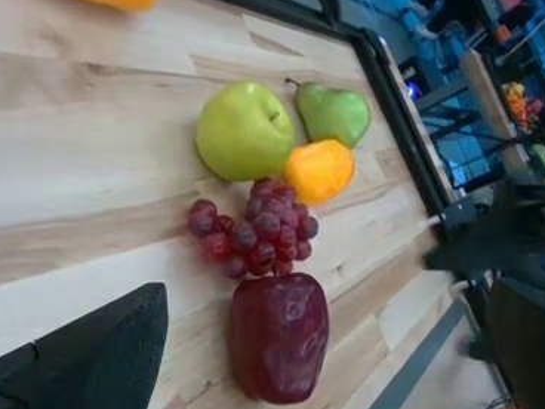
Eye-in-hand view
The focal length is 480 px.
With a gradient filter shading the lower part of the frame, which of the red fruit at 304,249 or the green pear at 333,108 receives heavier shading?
the red fruit
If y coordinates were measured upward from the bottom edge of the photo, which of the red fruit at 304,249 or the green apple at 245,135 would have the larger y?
the green apple
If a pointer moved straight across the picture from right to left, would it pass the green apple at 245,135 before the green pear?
no
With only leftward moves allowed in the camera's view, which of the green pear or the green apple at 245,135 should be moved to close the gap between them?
the green pear
